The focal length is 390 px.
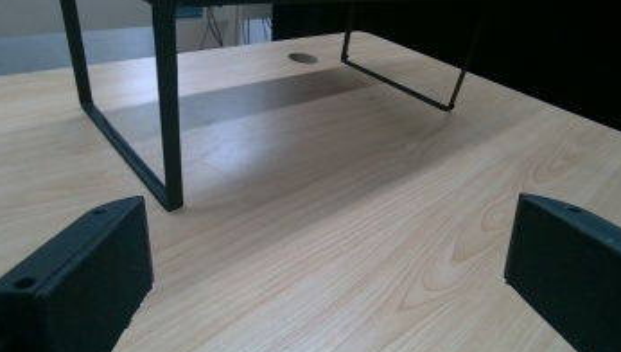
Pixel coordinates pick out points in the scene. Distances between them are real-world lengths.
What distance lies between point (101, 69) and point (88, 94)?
14.1cm

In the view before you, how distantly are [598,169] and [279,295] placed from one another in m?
0.468

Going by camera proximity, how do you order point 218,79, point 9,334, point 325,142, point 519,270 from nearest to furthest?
point 9,334 < point 519,270 < point 325,142 < point 218,79

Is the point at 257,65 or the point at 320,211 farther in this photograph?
the point at 257,65

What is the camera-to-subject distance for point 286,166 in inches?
15.73

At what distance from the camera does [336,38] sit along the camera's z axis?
84.3 centimetres

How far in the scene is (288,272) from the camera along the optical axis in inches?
11.07

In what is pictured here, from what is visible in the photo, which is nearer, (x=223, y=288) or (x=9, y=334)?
(x=9, y=334)

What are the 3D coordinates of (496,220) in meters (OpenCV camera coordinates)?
(0.177, 0.042, 0.381)

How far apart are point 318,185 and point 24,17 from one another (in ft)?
4.760

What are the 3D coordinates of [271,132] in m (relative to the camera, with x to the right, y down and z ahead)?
(-0.046, -0.051, 0.456)

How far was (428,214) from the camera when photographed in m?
0.369

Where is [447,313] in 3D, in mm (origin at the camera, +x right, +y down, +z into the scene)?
(96, 97, 277)

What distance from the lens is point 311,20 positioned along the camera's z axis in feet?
5.325

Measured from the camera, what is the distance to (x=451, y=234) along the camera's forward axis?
0.351 metres

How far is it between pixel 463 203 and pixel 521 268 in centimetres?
31.2

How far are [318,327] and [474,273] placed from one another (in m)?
0.145

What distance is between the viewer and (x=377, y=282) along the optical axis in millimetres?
288

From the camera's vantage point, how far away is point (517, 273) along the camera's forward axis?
0.328ft

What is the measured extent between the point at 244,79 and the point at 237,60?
0.285 feet

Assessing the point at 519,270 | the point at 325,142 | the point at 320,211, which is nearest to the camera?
the point at 519,270

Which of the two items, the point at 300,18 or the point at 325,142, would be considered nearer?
the point at 325,142

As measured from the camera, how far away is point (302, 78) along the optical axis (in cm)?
61.6
